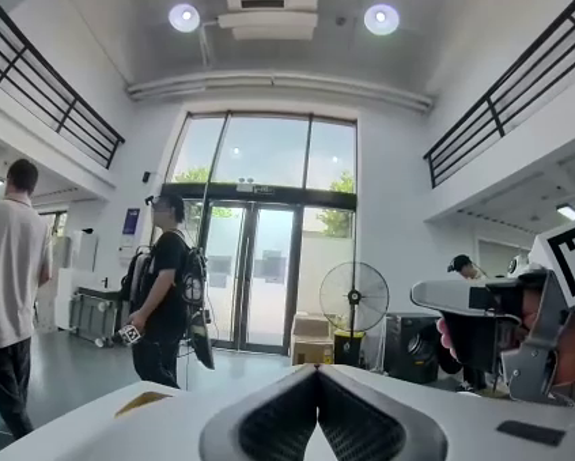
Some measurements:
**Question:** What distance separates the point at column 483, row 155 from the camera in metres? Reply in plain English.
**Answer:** I'd say 1.92 m.

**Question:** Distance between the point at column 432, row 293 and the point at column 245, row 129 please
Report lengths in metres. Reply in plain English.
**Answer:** Around 4.67 m, point to point.

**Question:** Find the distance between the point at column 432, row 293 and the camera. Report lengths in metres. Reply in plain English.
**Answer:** Roughly 0.16 m from the viewpoint.

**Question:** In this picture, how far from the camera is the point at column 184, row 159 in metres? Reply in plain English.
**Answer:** The depth is 4.07 m.

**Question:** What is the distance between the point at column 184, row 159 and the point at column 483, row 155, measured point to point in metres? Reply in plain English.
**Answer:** About 5.05 m apart.

